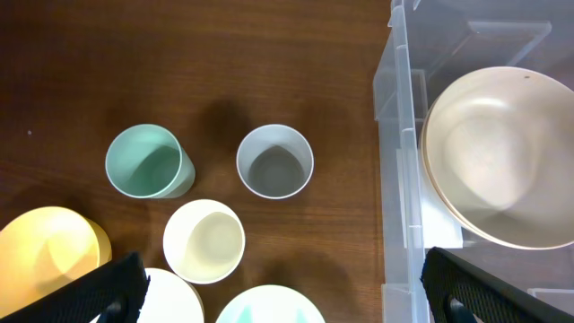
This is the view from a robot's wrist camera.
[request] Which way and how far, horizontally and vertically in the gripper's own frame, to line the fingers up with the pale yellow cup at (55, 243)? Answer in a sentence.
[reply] The in-plane displacement from the gripper axis to the pale yellow cup at (55, 243) amounts to 28.0 centimeters to the left and 16.8 centimeters down.
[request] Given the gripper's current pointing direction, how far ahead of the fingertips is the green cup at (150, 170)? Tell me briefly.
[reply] Something like 25.0 centimeters.
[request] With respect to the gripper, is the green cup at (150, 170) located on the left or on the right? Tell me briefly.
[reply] Left, no doubt.
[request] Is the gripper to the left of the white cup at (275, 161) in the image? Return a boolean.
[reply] false
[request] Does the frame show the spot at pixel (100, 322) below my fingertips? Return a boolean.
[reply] True.
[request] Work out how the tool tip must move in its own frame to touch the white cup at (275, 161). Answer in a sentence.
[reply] The fingertips will meet the white cup at (275, 161) after a gripper-frame move of 1.5 centimeters to the left, 9.3 centimeters down and 26.7 centimeters forward.
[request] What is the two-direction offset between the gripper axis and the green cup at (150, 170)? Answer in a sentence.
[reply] Aligning the claw with the green cup at (150, 170) in the tool frame takes 17.1 centimeters to the left and 9.6 centimeters down.
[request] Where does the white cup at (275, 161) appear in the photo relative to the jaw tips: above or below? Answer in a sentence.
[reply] The white cup at (275, 161) appears above the jaw tips in the photo.
